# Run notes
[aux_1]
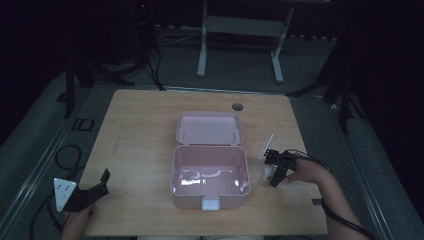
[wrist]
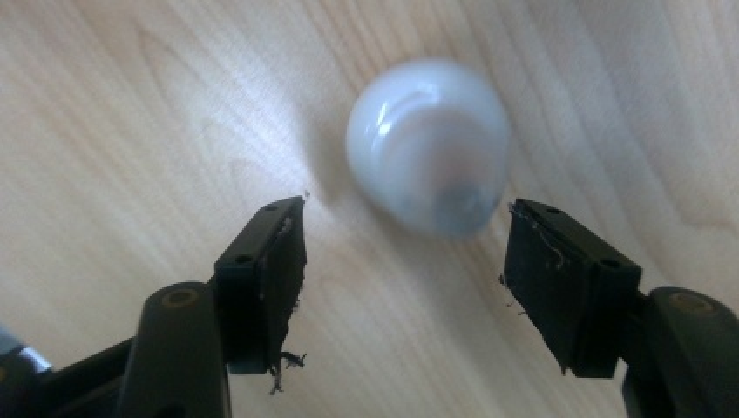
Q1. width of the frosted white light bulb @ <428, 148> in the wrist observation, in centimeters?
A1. 5.2

